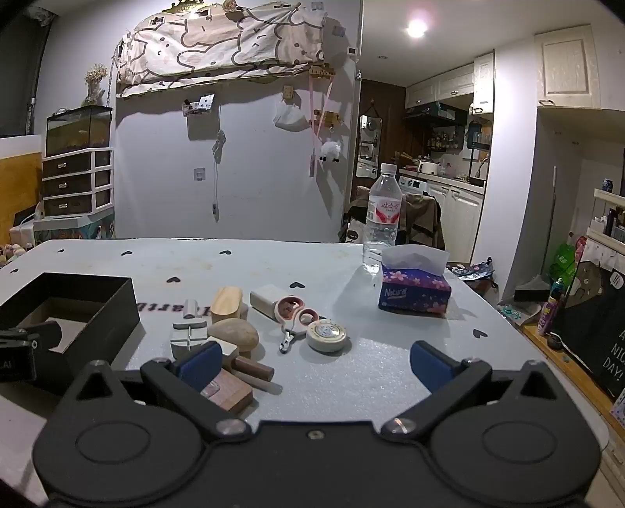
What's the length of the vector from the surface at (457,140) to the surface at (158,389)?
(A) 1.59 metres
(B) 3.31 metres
B
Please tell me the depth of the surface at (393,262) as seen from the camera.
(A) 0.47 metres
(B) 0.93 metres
A
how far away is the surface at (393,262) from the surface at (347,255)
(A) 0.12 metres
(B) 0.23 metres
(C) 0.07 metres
B
